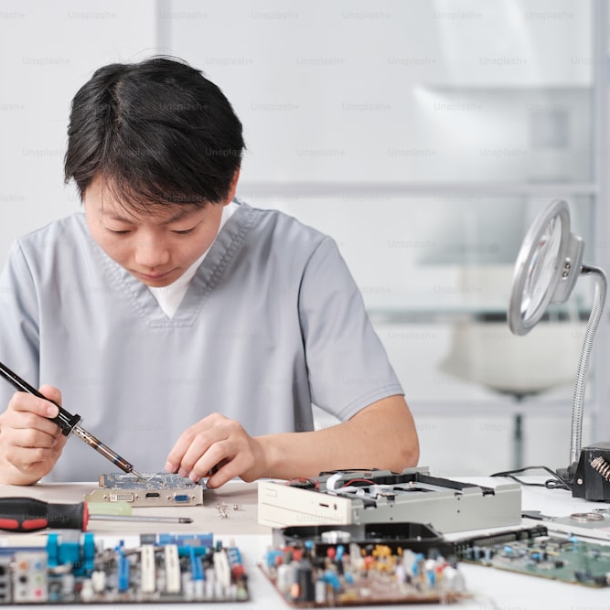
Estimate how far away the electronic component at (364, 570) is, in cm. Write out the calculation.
Endpoints: (262, 569), (457, 561)
True span: about 17.6 cm
Span in pixels = sqrt((457 - 262)^2 + (569 - 561)^2) = 195 px
Focal length: about 940 px
Distance from the camera = focal length * true span / span in pixels = 940 * 17.6 / 195 = 84.8 cm
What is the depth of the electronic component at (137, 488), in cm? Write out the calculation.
Endpoints: (84, 497), (203, 497)
True span: about 15.5 cm
Span in pixels = 203 - 84 = 119 px
Distance from the camera = focal length * true span / span in pixels = 940 * 15.5 / 119 = 122.4 cm
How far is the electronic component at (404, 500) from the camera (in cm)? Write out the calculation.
Endpoints: (257, 494), (520, 504)
True span: about 29.8 cm
Span in pixels = sqrt((520 - 257)^2 + (504 - 494)^2) = 263 px
Distance from the camera = focal length * true span / span in pixels = 940 * 29.8 / 263 = 106.5 cm
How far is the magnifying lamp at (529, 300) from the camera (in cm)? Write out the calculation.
Endpoints: (555, 199), (569, 480)
True span: about 39.3 cm
Span in pixels = sqrt((569 - 555)^2 + (480 - 199)^2) = 281 px
Distance from the camera = focal length * true span / span in pixels = 940 * 39.3 / 281 = 131.5 cm
